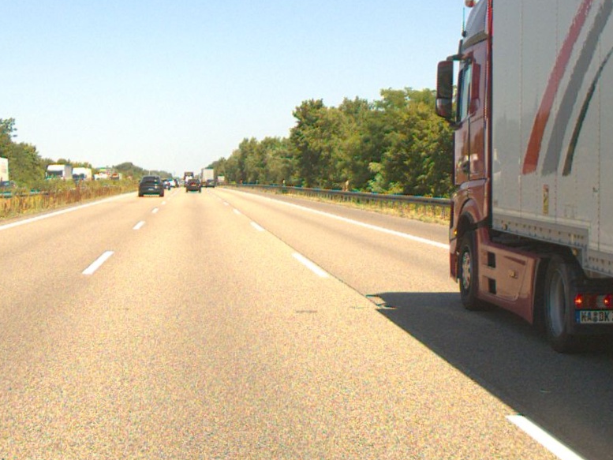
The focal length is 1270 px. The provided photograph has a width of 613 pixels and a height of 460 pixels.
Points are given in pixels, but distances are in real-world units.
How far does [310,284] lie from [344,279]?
981 mm

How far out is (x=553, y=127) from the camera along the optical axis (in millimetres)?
11662

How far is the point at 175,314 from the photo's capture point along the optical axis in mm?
13667

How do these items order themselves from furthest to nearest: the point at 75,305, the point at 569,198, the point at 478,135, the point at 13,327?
1. the point at 478,135
2. the point at 75,305
3. the point at 13,327
4. the point at 569,198

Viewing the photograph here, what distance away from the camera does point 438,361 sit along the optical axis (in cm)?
1054

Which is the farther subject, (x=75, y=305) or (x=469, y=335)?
(x=75, y=305)

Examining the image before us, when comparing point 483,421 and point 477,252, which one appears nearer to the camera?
point 483,421

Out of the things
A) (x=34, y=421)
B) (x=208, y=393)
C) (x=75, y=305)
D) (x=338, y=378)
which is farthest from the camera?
(x=75, y=305)

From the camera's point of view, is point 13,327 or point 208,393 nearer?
point 208,393

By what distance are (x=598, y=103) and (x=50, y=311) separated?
6408 mm

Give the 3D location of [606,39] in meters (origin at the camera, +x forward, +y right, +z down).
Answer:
(10.17, 2.35, -1.44)

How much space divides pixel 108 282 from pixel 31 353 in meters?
7.22

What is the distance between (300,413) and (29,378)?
2276mm

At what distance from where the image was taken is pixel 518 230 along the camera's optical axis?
13.4m

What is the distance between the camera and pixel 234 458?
674 cm

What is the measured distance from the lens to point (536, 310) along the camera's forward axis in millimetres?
12555

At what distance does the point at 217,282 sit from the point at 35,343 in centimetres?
673

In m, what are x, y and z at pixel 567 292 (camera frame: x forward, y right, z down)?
(11.40, 2.28, 0.52)

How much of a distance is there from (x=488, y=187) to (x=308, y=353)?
4186 millimetres

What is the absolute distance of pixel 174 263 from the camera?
70.1ft

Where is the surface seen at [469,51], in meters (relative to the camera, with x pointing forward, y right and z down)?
(15.00, 1.89, -1.99)

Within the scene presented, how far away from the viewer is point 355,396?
8.83 meters

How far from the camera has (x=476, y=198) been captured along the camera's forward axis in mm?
15347
